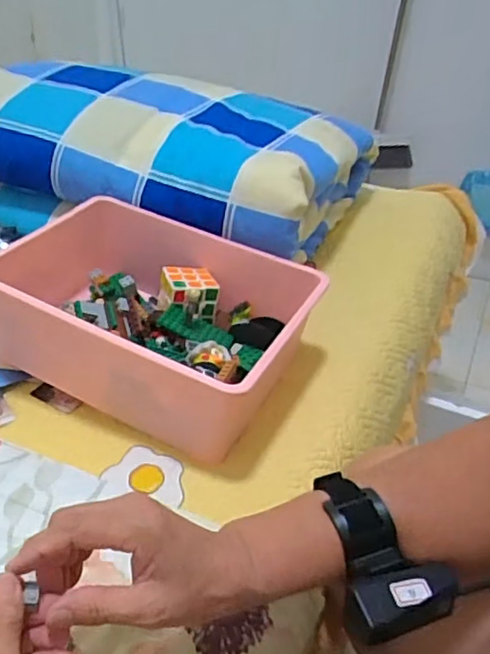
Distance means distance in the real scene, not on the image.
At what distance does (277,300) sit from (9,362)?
12.13 inches

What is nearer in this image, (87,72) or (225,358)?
(225,358)

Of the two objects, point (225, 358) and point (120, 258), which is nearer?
point (225, 358)

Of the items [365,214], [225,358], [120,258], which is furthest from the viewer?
[365,214]

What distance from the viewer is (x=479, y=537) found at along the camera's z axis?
0.41 meters

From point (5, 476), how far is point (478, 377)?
1.42m

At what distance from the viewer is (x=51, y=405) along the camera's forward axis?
617 millimetres

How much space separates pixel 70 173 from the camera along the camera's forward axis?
2.558 ft

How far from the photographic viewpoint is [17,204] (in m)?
0.83

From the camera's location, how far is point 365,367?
2.404 feet

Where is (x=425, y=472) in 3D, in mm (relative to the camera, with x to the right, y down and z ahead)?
(115, 99, 424)

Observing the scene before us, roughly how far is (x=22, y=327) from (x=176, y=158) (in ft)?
0.95

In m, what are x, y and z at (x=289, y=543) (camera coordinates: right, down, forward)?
(0.025, 0.136, 0.380)

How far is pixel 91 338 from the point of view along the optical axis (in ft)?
1.80

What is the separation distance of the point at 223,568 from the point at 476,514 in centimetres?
17.0

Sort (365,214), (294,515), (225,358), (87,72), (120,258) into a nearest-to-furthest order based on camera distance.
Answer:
(294,515) < (225,358) < (120,258) < (87,72) < (365,214)

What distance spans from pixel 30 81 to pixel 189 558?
74.5 cm

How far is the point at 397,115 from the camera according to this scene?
1.99 metres

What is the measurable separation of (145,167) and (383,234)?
41.7 centimetres

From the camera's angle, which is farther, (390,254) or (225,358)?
(390,254)

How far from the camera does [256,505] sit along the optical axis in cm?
52.9

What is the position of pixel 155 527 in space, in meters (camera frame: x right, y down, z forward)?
(-0.053, 0.116, 0.341)

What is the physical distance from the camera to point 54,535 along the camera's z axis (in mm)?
332
